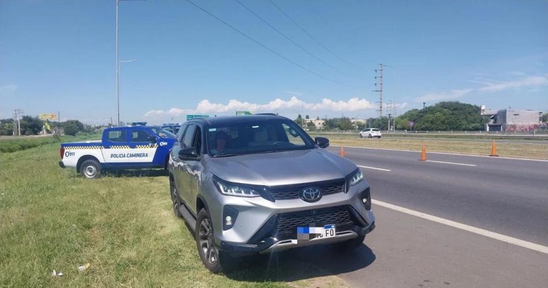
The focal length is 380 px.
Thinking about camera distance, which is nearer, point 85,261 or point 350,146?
point 85,261

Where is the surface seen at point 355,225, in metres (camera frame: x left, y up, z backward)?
(-0.87, -0.86, -4.07)

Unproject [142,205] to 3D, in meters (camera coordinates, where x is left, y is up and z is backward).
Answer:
(2.72, -1.26, -7.89)

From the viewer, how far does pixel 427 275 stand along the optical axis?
166 inches

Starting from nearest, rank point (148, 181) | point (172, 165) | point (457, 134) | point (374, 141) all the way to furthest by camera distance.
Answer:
point (172, 165), point (148, 181), point (374, 141), point (457, 134)

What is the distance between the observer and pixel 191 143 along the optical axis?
592cm

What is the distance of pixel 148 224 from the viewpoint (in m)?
6.27

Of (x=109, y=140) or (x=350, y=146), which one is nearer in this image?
(x=109, y=140)

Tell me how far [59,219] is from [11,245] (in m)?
1.29

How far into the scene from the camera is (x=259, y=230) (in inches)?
147

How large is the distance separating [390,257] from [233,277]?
79.0 inches

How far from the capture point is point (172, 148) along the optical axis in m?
7.40

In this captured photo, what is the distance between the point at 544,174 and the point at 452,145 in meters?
15.4

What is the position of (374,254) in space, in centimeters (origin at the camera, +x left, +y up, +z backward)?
(-129, -142, -491)

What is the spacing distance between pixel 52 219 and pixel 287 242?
4943 mm

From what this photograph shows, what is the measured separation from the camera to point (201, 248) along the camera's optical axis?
456 centimetres

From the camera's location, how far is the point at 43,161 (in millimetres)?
19656

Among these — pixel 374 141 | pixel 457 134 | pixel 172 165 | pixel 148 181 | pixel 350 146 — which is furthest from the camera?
pixel 457 134

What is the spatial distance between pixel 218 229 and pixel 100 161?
32.8ft

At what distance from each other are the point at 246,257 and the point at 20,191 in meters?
8.04

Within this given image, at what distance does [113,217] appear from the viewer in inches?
266

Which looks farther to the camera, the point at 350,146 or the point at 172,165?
the point at 350,146
